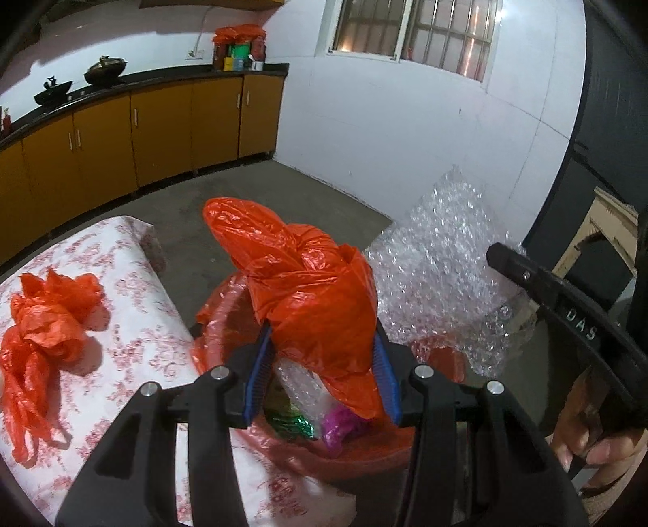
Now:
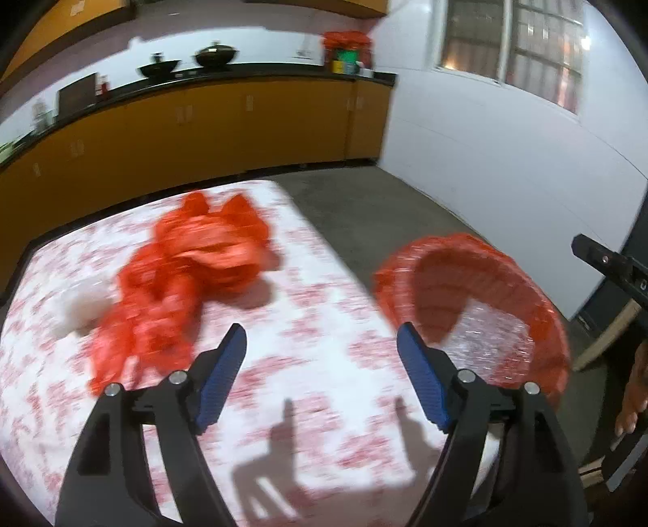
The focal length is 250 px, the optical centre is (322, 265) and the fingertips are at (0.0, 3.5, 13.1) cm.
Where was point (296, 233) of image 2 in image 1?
[126, 282]
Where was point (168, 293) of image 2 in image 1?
[26, 373]
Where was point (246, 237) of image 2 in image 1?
[60, 312]
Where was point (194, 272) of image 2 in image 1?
[39, 349]
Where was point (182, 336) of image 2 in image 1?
[40, 411]
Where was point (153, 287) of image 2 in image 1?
[13, 372]
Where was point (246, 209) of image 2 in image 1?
[60, 281]
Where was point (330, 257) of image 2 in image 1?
[150, 305]
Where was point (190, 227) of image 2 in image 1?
[26, 309]
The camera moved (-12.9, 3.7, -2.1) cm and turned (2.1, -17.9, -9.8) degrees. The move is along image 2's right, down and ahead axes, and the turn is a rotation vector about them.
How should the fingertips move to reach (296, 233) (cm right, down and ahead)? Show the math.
Match in image 1: (126, 282)
Lens distortion: too large to triangulate
Depth by eye ≈ 32.5 cm
Right of the camera = (x − centre x) × depth / focal length = (296 − 322) × 32.5 / 250 = -3.4 cm
Down from the camera = (y − centre y) × depth / focal length = (233 − 265) × 32.5 / 250 = -4.2 cm
Offset = (right, down, depth) − fingertips = (-3.4, -4.2, 32.5) − (0.0, 3.5, 13.1) = (-3.4, -7.7, 19.4) cm
If I closed now, would that point be between the fingertips? no
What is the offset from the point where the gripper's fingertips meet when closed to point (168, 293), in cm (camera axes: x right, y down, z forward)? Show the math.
Match in image 1: (26, 373)
Lens distortion: too large to triangulate
Depth by eye ≈ 18.0 cm
Right of the camera ≈ -13.0 cm
Down from the camera ≈ 2.4 cm
Offset = (right, down, depth) − fingertips = (-13.0, 2.4, 18.0) − (0.0, 3.5, 13.1) = (-13.0, -1.1, 4.9) cm
If I closed now, would that point be between the fingertips? no
